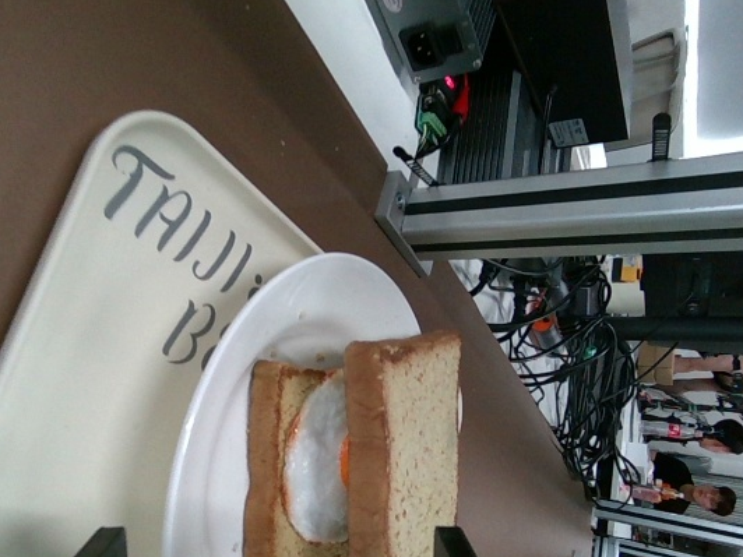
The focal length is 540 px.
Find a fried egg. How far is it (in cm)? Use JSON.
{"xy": [316, 462], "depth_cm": 25.8}
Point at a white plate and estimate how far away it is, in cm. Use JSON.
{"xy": [331, 300], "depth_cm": 28.3}
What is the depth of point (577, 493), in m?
1.094
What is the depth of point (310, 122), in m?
0.295
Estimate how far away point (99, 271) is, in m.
0.191
